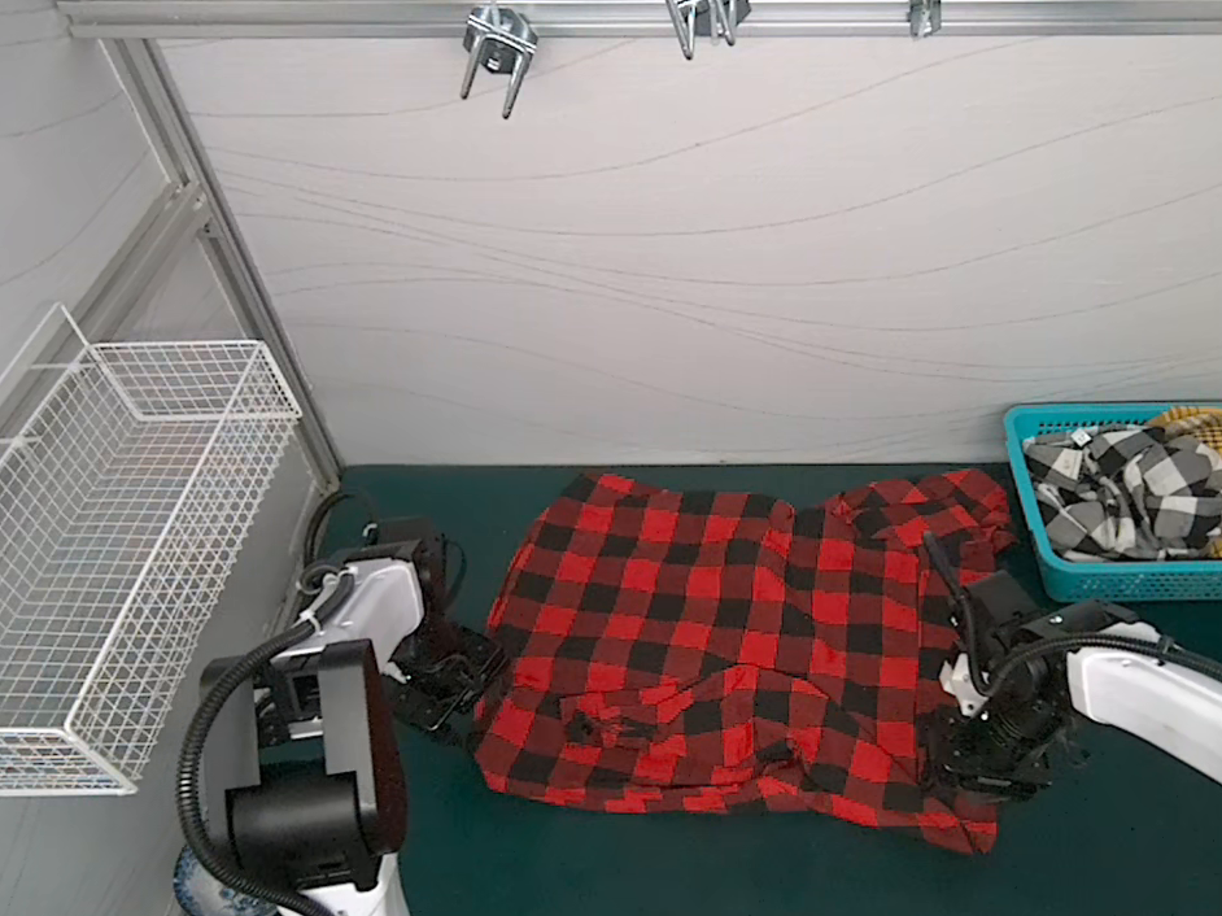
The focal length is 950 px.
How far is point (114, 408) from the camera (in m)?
0.806
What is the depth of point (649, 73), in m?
0.890
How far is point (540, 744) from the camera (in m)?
0.981
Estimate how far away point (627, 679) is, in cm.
102.5
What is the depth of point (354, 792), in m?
0.531
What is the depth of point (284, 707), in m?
0.569
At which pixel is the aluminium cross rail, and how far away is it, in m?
(78, 8), 0.787 m
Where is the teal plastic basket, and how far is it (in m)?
(1087, 579), 1.056 m
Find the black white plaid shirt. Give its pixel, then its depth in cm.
(1102, 492), 112.6 cm
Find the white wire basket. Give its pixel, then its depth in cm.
(35, 605), 70.1 cm
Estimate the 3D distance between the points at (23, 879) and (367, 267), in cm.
66.0
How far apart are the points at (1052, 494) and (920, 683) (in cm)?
28.3
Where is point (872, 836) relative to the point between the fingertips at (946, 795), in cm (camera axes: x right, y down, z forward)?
-6.8, 4.3, 1.8
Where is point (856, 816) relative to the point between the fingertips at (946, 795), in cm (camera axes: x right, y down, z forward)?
-8.1, 3.0, 3.6
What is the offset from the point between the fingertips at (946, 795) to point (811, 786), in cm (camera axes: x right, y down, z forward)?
-12.6, -0.3, 2.4
